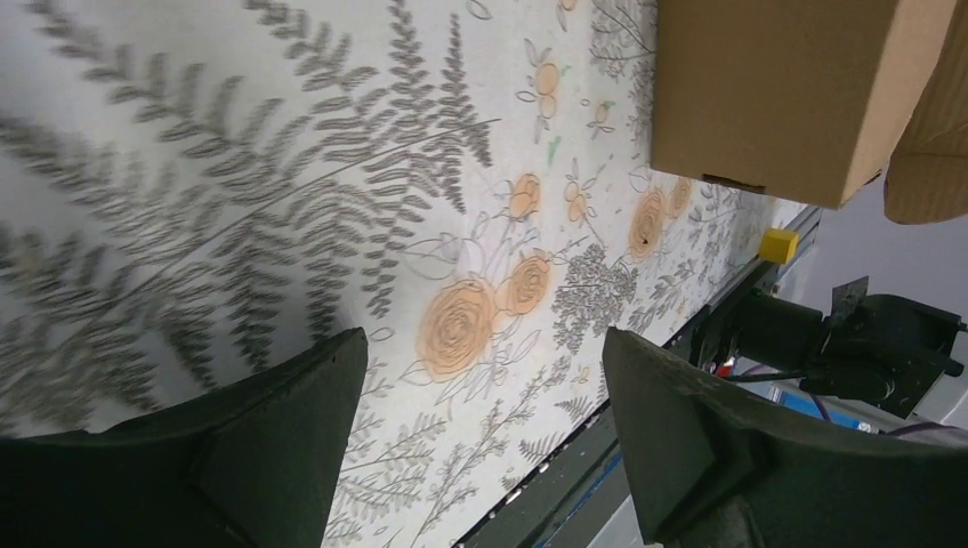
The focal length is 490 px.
**Question:** Would the test x < width / 2 evaluate to true for the box @ (791, 77)?
**Answer:** no

**Question:** If the camera were rotated 180 degrees about its viewing axis, would the yellow block @ (777, 246) appear to the right of the gripper?
**Answer:** no

**Question:** Moving the box @ (791, 77) which way, right or left, would make it more off-centre in the picture?
**Answer:** right

